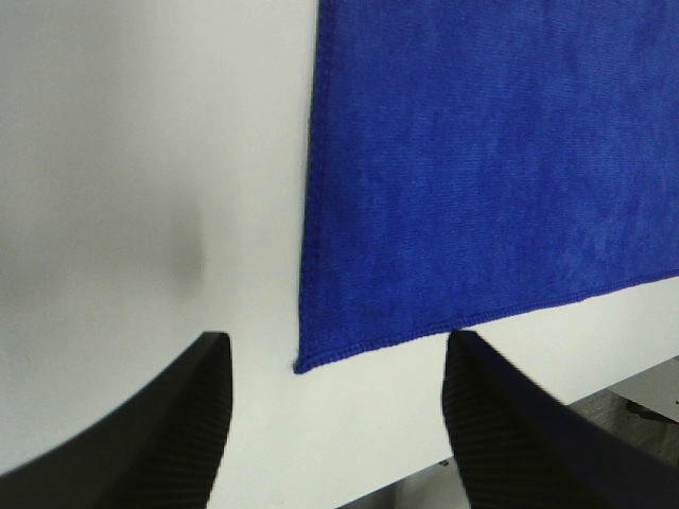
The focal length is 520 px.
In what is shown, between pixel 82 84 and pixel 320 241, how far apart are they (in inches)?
2.99

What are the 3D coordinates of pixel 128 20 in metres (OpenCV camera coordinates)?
(-0.045, -0.046, 0.115)

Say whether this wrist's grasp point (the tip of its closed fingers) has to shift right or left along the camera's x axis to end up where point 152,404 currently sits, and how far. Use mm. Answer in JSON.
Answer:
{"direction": "left", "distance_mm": 30}

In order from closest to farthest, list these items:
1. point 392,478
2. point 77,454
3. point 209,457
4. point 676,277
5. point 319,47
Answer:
point 77,454, point 209,457, point 319,47, point 392,478, point 676,277

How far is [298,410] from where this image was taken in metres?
0.17

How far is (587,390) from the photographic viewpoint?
29.3cm

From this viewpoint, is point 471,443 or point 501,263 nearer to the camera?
point 471,443

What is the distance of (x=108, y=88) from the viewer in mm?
116

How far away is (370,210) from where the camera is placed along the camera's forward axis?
167 mm

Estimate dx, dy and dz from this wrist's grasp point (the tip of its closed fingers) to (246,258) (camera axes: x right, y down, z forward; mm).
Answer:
(-25, -24, 25)

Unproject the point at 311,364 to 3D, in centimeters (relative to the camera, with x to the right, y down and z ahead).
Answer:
(-0.8, 4.2, 16.7)

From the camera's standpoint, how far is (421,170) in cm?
17.6

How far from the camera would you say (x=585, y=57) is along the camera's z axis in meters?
0.21

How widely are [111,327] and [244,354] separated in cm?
4.0

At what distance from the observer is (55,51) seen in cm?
10.9

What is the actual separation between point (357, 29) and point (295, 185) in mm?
47

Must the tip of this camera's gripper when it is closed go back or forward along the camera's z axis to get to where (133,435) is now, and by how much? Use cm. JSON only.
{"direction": "back", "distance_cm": 4.5}

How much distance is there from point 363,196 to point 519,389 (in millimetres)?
86

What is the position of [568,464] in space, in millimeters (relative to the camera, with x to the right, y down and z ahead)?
(30, 30, 68)

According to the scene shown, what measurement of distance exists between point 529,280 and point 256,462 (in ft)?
0.45

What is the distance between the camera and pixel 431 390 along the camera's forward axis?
0.677ft

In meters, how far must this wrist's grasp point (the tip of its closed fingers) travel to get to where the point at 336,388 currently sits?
0.06

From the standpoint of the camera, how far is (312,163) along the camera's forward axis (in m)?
0.15

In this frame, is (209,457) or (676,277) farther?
(676,277)

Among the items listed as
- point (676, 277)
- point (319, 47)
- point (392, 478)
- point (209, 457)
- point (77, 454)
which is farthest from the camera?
point (676, 277)

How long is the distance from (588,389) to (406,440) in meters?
0.14

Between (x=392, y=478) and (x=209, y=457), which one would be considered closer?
(x=209, y=457)
